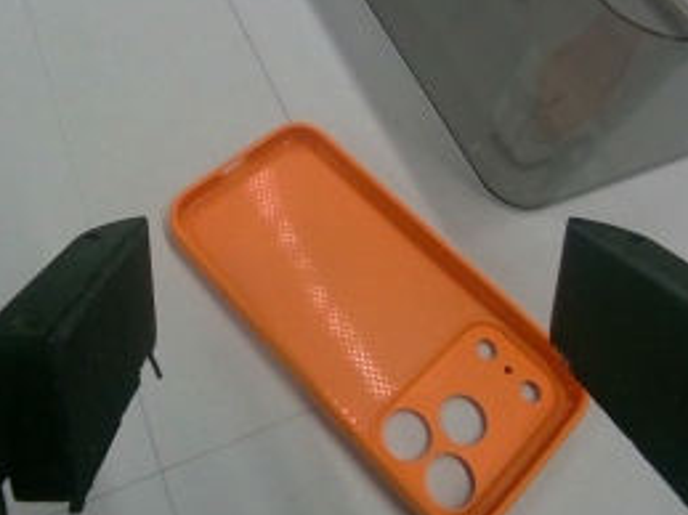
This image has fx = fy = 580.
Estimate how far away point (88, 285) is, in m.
0.07
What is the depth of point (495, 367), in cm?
20.9
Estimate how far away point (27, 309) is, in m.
0.07
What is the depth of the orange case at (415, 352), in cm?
21.0
